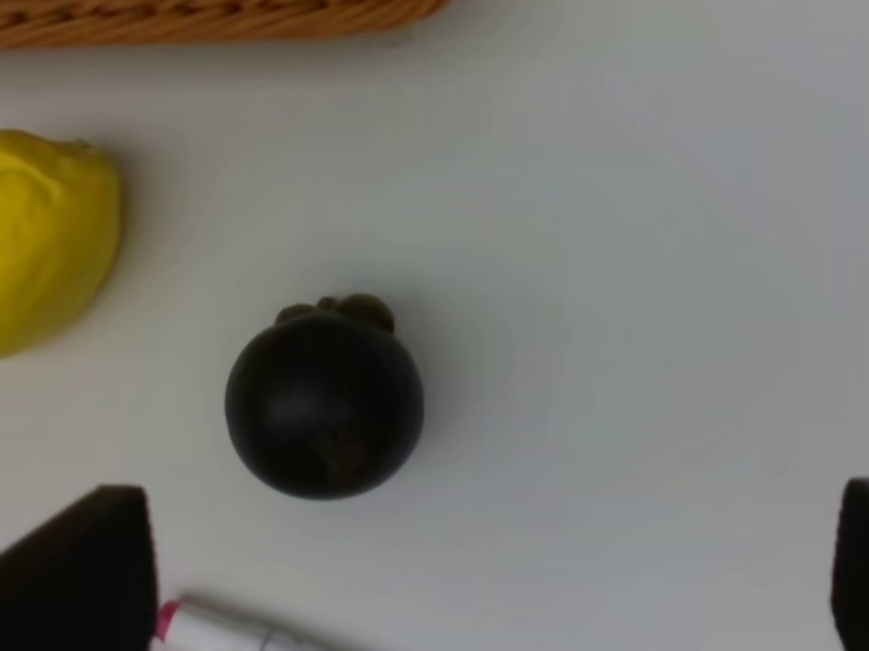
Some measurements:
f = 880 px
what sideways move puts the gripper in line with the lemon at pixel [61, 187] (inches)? left: 5.4 inches
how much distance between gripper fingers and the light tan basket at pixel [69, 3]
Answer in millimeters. 237 millimeters
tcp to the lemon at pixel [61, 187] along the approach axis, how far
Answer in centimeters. 18.5 centimeters
